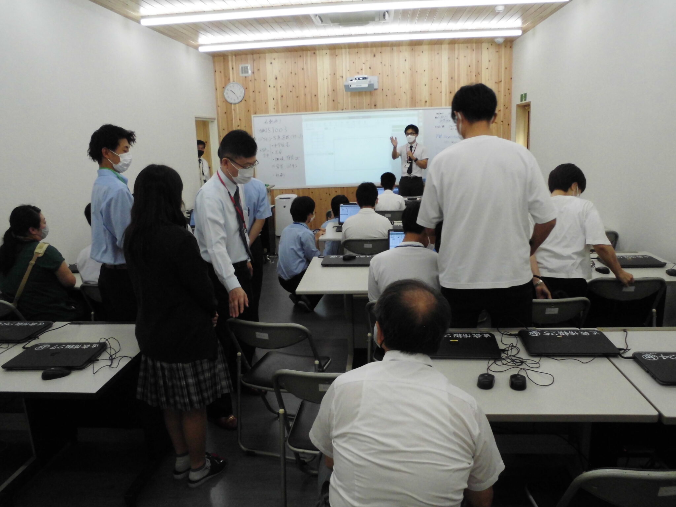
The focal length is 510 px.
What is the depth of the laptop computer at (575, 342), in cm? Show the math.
Endpoints: (522, 343), (612, 343)
Actual size ≈ 39.3 cm
Size in the image = 612 - 522 = 90 px
Distance from the camera = focal length · actual size / size in the image = 510 · 39.3 / 90 = 222.7 cm
